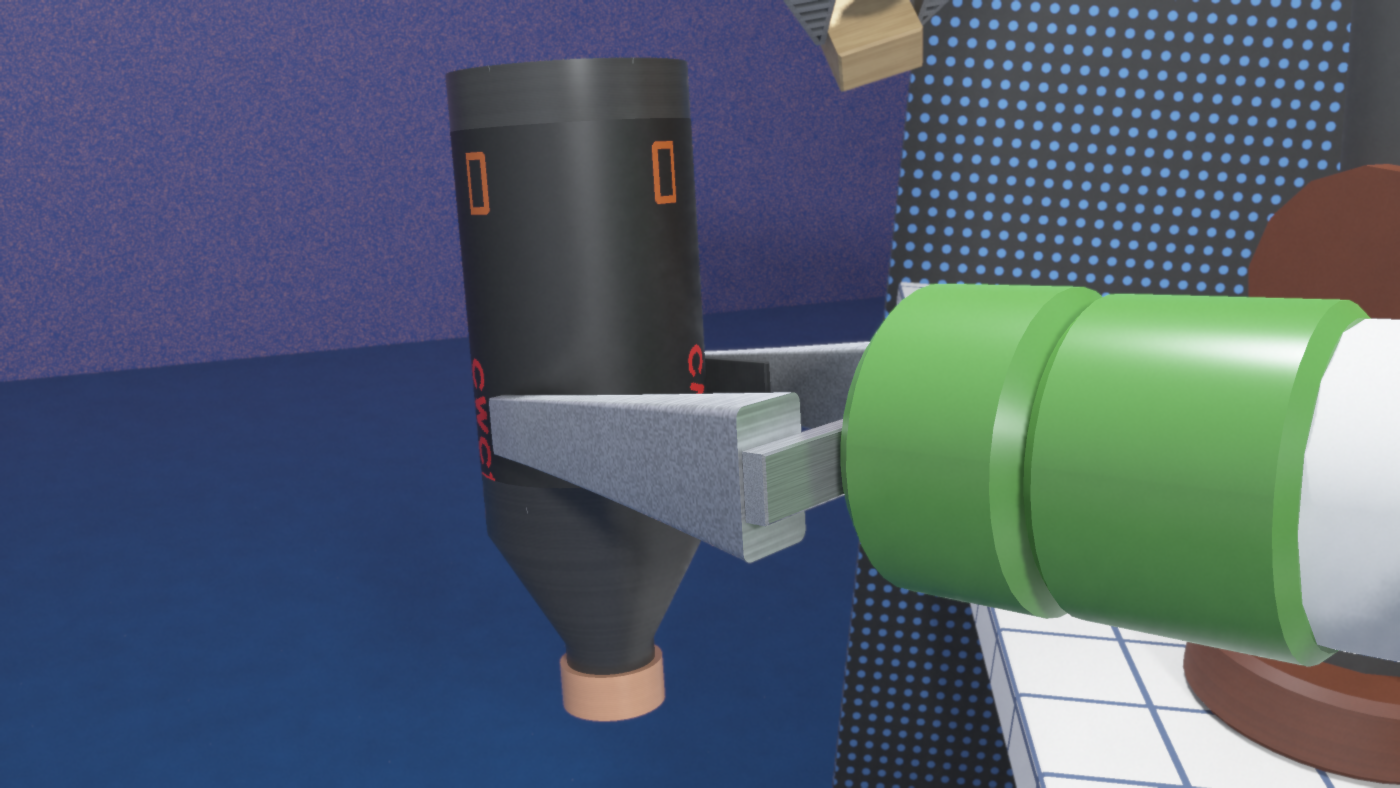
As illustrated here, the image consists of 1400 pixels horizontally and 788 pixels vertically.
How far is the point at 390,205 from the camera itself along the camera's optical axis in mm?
3100

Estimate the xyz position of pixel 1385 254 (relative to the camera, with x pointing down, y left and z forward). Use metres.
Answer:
(-0.050, -0.244, 0.455)

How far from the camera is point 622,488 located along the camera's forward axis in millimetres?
290

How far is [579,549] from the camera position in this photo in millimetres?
337

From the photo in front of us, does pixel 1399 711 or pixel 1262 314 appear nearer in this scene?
pixel 1262 314

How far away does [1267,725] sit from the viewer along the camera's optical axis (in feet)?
1.668

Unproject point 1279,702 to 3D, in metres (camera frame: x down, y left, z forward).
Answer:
(0.121, -0.228, 0.503)

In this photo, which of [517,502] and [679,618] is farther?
[679,618]

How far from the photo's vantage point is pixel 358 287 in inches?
122.91

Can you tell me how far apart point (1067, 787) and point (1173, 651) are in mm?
134

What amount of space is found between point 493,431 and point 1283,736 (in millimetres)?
355

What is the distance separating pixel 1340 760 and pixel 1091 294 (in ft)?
1.070

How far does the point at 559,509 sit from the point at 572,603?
3.1 cm

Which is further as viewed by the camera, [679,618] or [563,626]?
[679,618]

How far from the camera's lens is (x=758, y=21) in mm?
3458

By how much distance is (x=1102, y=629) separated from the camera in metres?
0.602

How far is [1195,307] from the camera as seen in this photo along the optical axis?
23.7 centimetres
